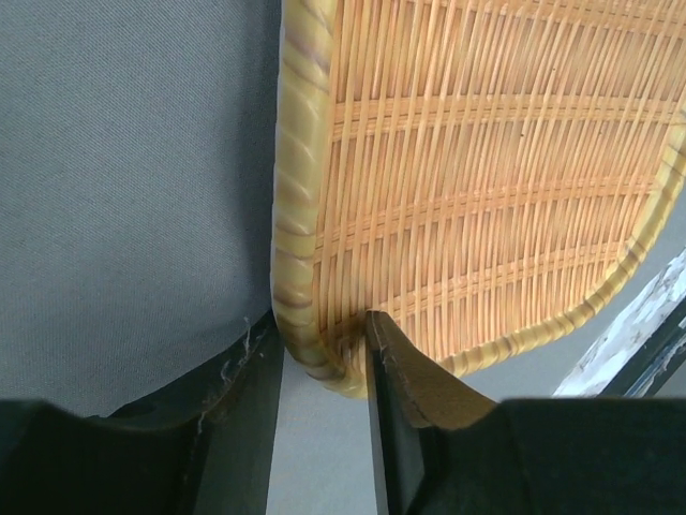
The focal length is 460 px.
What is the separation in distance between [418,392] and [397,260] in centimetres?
6.8

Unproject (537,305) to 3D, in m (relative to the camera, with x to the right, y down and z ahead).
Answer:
(0.084, 0.021, 0.199)

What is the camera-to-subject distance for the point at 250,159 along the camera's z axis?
0.377ft

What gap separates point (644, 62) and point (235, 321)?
0.18m

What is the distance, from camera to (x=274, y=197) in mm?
109

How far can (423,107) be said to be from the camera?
0.13m

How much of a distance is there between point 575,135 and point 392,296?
95mm

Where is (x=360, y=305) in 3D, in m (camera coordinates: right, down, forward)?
(0.006, 0.015, 0.143)

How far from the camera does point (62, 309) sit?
10.8 cm

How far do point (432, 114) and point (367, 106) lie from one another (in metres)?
0.02

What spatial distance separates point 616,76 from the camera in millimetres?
170

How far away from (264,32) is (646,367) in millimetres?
448

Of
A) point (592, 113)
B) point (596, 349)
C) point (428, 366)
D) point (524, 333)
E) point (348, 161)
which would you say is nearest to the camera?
point (428, 366)

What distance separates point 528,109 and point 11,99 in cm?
14.4

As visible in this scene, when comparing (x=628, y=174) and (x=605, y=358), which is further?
(x=605, y=358)

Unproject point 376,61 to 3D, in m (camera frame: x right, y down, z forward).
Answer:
(0.008, -0.047, 0.113)

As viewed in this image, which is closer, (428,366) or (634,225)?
(428,366)

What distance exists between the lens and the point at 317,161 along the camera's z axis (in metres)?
0.10

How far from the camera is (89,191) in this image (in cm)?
10.0

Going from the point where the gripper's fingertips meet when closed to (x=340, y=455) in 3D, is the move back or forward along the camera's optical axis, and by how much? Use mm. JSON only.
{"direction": "forward", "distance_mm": 45}

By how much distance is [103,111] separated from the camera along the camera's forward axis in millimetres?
95

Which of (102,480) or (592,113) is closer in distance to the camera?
(102,480)

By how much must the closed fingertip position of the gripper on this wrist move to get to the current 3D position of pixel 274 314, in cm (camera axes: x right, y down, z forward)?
(-1.3, -0.5, -2.3)

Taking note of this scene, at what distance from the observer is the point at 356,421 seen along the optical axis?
0.19 meters

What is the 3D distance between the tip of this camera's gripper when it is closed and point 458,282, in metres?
0.05

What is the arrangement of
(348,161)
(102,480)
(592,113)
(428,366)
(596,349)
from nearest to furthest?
1. (102,480)
2. (428,366)
3. (348,161)
4. (592,113)
5. (596,349)

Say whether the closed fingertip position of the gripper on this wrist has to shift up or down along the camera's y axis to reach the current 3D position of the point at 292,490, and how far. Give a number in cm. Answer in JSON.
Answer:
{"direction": "down", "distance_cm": 7.4}
